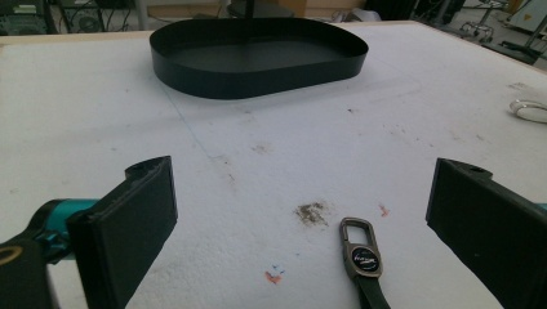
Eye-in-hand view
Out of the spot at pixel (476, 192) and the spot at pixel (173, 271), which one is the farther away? The spot at pixel (173, 271) is further away.
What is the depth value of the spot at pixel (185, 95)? Roughly 0.284 metres from the viewpoint.
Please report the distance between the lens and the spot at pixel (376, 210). Somewhere near 0.204 metres.
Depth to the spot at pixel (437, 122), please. Somewhere near 0.319 metres.
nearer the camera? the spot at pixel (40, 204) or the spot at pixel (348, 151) The spot at pixel (40, 204) sits closer.
